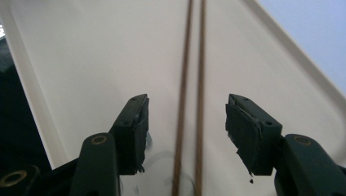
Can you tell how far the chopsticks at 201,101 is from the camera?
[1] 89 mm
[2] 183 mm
2
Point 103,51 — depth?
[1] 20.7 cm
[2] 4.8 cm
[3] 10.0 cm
1
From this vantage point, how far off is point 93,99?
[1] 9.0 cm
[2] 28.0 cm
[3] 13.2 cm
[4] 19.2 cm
4
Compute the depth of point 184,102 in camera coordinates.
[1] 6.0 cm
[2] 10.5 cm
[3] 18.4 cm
3
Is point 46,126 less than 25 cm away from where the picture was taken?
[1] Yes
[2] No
1
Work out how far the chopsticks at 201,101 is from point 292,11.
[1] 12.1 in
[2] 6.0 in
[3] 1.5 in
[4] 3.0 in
2
